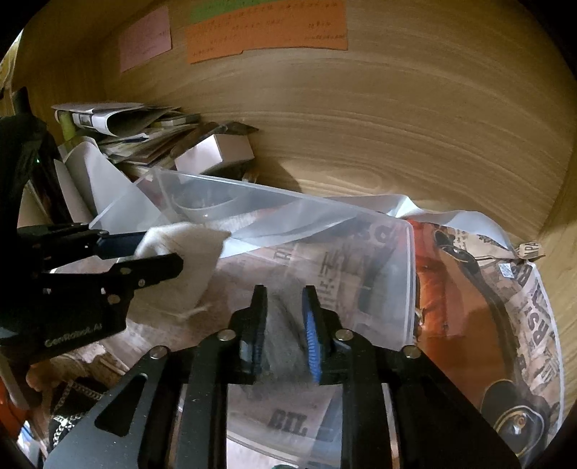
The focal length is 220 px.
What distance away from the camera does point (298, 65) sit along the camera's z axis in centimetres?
18.3

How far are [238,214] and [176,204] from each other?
0.269ft

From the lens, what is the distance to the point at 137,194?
19.2cm

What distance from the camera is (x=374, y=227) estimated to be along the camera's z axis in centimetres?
16.2

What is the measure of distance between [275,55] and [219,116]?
0.116 meters

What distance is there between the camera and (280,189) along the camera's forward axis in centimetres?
17.0

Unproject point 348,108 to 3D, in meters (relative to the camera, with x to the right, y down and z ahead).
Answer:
(0.068, -0.138, 0.199)

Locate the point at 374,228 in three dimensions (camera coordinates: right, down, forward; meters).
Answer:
(0.070, -0.009, 0.163)

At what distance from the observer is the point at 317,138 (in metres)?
0.237

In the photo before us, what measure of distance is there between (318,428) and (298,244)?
0.172 metres

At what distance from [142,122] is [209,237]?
0.679ft

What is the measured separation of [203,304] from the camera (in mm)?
186

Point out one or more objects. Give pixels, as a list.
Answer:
- clear plastic bin (324,209)

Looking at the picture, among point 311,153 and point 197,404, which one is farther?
point 311,153

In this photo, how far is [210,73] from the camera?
0.217 metres

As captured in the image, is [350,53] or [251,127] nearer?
[350,53]

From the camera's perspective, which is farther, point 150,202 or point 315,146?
point 315,146

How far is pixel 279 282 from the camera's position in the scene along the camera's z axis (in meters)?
0.201
